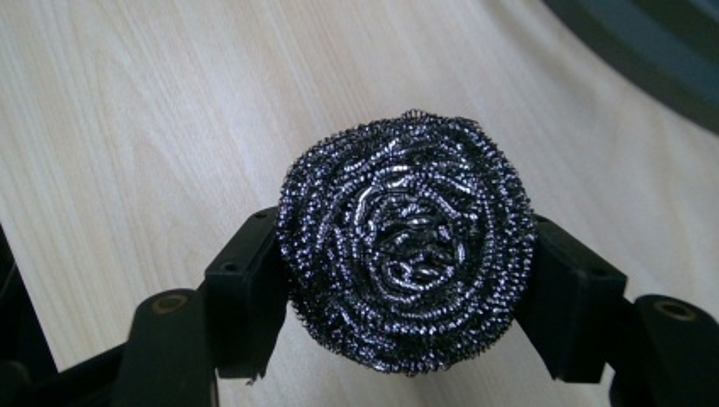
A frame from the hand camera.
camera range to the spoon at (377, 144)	can't see any spoon
steel wool scourer (x, y)	(406, 243)
